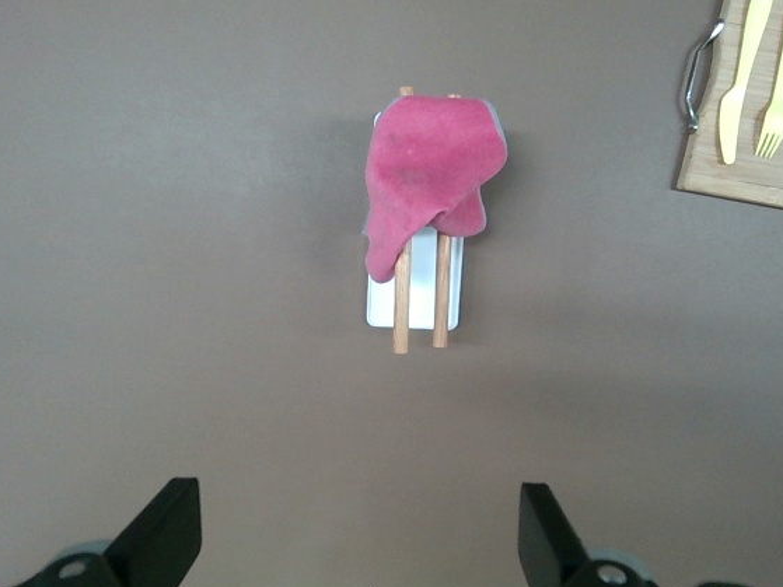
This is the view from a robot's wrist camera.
Relative to the gripper, the cloth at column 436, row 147 is on the right.
In the gripper's frame, the cloth's up/down displacement from the approach line is 17.6cm up.
The approach depth from the fingertips to the cloth is about 33.2cm.
